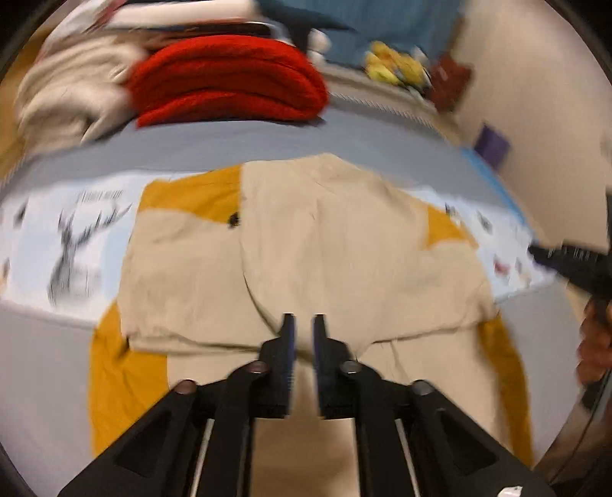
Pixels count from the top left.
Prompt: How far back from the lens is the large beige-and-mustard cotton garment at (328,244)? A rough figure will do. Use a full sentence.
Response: Relative to the camera, the large beige-and-mustard cotton garment at (328,244) sits at a depth of 12 in.

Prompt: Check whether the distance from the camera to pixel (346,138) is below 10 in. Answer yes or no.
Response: No.

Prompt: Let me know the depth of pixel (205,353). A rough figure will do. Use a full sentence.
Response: Relative to the camera, pixel (205,353) sits at a depth of 8 in.

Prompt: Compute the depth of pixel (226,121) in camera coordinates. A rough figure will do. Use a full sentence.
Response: Pixel (226,121) is at a depth of 21 in.

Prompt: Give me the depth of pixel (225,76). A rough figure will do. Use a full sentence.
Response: From the lens, pixel (225,76) is about 17 in away.

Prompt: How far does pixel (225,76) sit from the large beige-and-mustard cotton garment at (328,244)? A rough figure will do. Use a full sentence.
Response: The straight-line distance between the large beige-and-mustard cotton garment at (328,244) and pixel (225,76) is 20 in.

